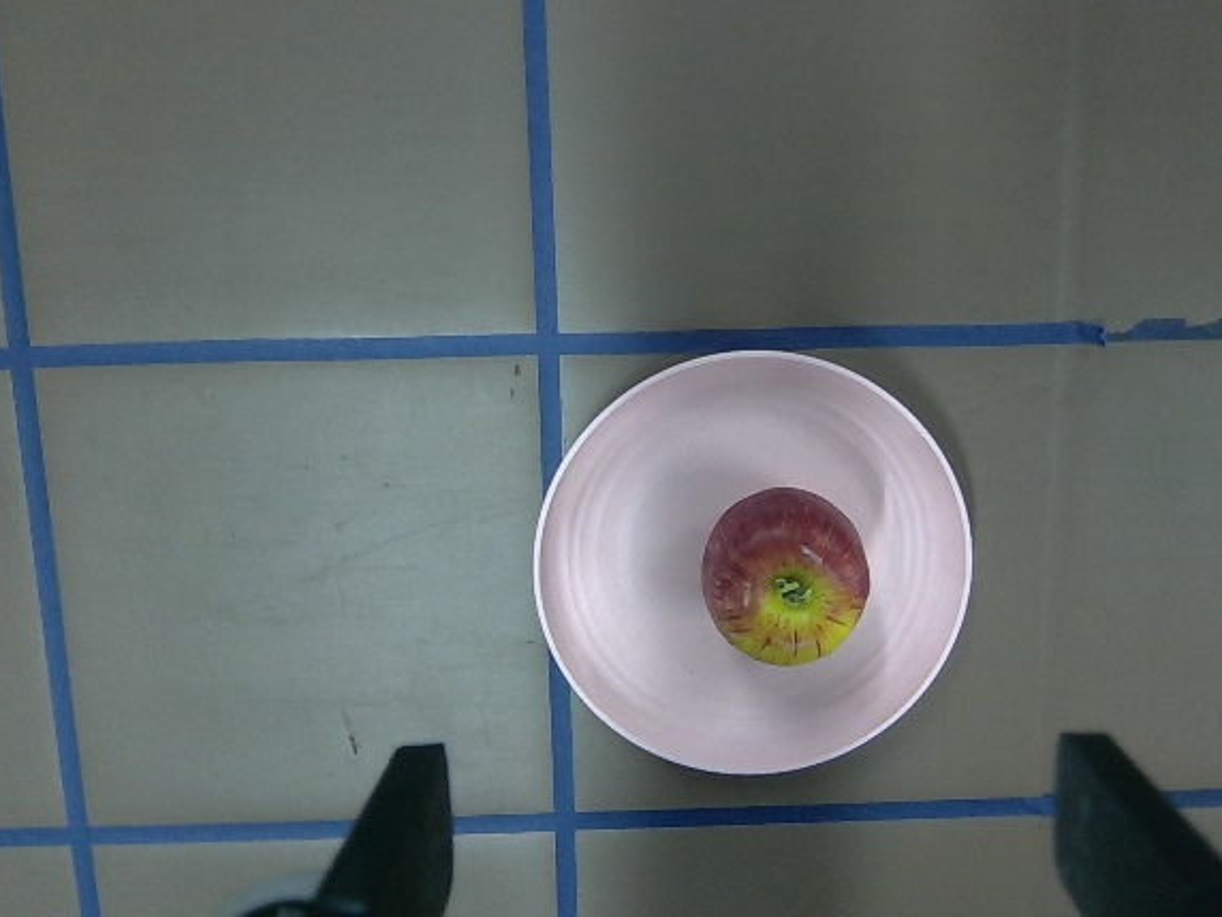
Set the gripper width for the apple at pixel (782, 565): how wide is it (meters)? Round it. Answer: 0.07
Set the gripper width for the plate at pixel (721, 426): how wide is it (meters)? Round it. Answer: 0.20
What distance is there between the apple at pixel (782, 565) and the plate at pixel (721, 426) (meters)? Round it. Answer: 0.08
